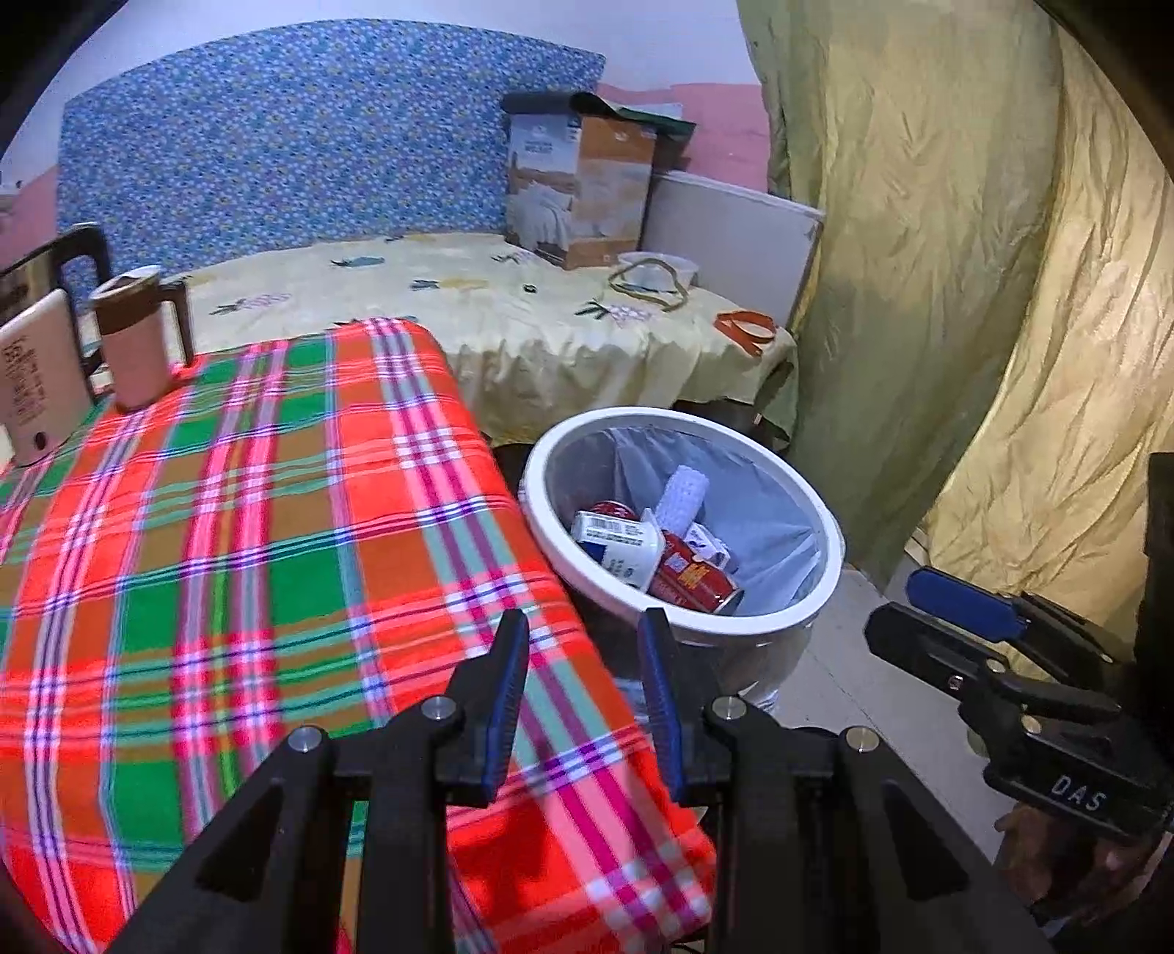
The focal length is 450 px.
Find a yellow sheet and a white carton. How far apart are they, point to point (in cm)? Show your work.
Yellow sheet: at (513, 315), depth ~ 75.1 cm
White carton: at (617, 539), depth ~ 33.7 cm
Difference in the image plane ~ 39.2 cm
Depth difference = 75.1 - 33.7 = 41.4 cm
Straight-line distance = sqrt(difference in the image plane**2 + depth difference**2) = sqrt(39.2**2 + 41.4**2) = 57.0 cm
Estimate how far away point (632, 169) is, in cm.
108.9
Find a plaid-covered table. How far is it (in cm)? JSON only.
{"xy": [257, 528], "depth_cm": 22.4}
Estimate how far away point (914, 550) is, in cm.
92.0
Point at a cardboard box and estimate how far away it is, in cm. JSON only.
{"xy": [580, 191], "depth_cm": 106.2}
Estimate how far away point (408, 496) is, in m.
0.27
